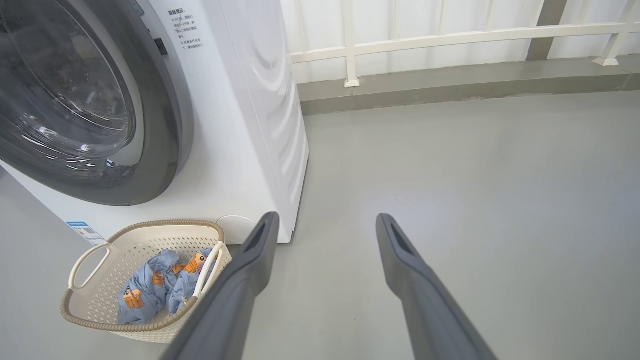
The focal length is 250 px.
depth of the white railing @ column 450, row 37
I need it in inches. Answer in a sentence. In camera coordinates, the white railing @ column 450, row 37 has a depth of 39.3in.
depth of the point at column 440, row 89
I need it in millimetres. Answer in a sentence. From the viewpoint of this photo, the point at column 440, row 89 is 1045mm away.
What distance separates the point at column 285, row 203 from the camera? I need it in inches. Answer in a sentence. The depth of the point at column 285, row 203 is 22.4in.
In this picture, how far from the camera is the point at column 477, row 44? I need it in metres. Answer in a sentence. Seen from the camera, the point at column 477, row 44 lies at a depth of 1.124m.
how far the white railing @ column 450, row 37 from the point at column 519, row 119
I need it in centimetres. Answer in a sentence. The direct distance between the white railing @ column 450, row 37 and the point at column 519, row 119 works out to 42.1cm.
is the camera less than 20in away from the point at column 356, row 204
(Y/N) N.
